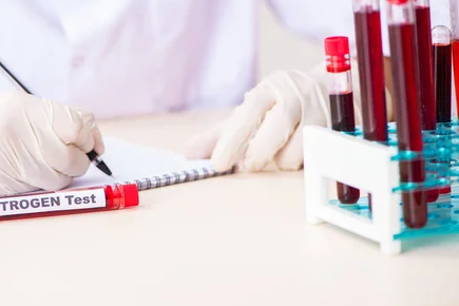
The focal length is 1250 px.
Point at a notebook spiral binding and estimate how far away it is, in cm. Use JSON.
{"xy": [177, 177], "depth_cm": 87.4}
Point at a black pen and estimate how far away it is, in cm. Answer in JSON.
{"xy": [20, 85], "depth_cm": 91.7}
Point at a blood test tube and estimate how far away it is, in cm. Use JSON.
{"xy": [405, 89], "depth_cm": 70.6}
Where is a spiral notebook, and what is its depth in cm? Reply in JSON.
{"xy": [121, 168], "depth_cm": 91.4}
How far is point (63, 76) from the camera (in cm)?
119.9
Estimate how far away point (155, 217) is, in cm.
79.7
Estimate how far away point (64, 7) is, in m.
1.177
